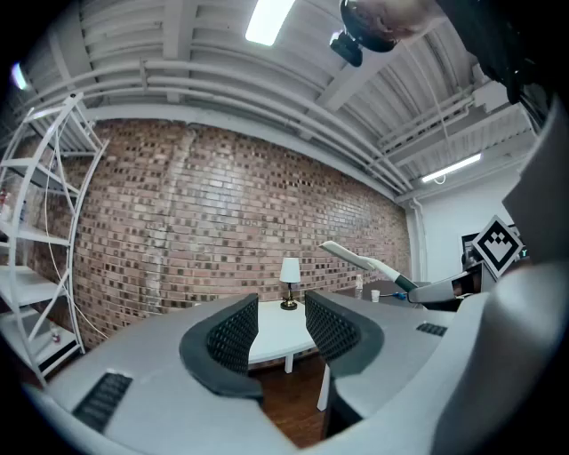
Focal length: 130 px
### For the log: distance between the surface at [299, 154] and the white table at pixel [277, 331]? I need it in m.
1.733 m

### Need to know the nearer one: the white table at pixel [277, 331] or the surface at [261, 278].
The white table at pixel [277, 331]

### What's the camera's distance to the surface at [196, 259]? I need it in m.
0.859 m

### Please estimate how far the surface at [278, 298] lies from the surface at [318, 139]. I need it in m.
2.082 m

